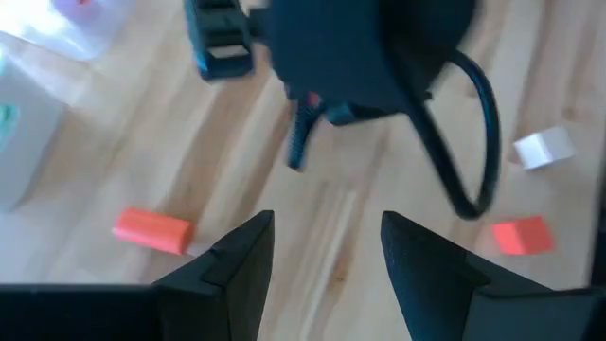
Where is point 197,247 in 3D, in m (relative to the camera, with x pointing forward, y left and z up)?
(0.289, 0.102, -0.070)

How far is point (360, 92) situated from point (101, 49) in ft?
1.153

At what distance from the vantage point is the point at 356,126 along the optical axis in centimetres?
32.1

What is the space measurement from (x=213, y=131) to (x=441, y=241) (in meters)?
0.277

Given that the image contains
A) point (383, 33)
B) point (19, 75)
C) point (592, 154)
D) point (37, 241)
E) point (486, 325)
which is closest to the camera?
point (486, 325)

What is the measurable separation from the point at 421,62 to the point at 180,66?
12.21 inches

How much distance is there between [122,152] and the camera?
0.310 meters

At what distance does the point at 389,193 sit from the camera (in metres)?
0.304

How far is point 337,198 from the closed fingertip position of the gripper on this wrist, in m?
0.194

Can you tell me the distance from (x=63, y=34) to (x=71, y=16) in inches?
0.94

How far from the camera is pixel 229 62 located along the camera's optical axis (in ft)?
0.584

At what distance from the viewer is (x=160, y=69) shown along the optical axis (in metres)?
0.334

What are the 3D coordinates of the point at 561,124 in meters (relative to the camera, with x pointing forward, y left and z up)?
(0.324, -0.273, 0.052)

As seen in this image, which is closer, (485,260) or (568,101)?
(485,260)

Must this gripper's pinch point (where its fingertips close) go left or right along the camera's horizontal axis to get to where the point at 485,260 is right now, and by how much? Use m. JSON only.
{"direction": "right", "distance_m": 0.032}

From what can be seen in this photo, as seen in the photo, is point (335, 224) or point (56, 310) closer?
point (56, 310)

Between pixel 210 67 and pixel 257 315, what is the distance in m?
0.142

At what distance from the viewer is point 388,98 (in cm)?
10.4

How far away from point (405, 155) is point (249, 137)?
6.35 inches

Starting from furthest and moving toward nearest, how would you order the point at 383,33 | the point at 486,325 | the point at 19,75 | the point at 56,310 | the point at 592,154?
the point at 592,154, the point at 19,75, the point at 383,33, the point at 486,325, the point at 56,310

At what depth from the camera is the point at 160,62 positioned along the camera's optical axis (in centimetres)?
33.6

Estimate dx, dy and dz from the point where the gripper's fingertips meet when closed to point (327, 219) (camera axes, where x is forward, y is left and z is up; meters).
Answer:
(0.188, -0.011, -0.026)

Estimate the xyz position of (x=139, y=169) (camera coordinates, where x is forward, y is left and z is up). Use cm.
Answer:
(30.6, 16.6, 0.4)

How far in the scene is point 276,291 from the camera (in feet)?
0.921

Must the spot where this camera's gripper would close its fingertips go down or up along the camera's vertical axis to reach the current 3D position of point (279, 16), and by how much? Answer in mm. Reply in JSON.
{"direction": "up", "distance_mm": 66}

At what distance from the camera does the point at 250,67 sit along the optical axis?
0.187 m
